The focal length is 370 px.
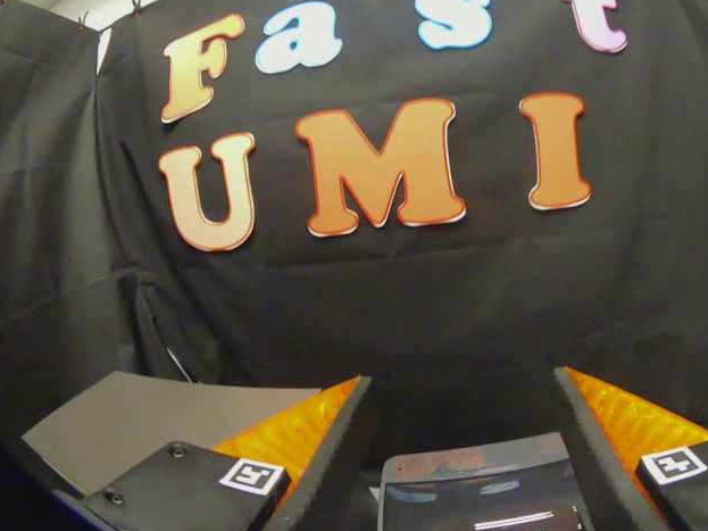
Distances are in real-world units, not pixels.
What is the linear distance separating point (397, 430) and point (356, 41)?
1.215 meters

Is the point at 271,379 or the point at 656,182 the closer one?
the point at 656,182

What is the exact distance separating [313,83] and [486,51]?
432mm

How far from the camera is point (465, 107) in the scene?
28.89 inches

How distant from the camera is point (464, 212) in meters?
0.799

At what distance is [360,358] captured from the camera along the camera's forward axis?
3.088ft

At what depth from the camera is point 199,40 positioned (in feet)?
2.615

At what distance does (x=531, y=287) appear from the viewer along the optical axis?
2.672 feet

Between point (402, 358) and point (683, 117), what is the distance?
3.565ft

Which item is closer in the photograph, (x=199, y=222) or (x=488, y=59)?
(x=488, y=59)

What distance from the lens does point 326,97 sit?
784mm

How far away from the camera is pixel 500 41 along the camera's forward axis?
0.670 meters

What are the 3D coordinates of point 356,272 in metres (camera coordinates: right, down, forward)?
(0.005, 0.019, 0.878)

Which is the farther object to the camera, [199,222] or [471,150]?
[199,222]

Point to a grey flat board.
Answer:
(143, 428)

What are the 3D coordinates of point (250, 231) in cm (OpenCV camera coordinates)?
(-26.5, -8.9, 89.5)

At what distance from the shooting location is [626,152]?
2.228 ft

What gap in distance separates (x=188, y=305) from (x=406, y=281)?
668 millimetres
